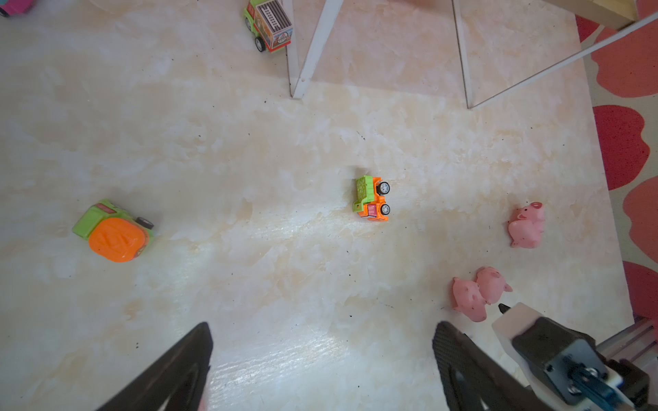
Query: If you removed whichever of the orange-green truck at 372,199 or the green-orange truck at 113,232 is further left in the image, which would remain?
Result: the orange-green truck
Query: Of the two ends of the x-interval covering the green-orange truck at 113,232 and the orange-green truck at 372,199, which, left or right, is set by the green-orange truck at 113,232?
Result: left
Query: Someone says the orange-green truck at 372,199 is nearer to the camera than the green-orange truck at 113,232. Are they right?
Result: no
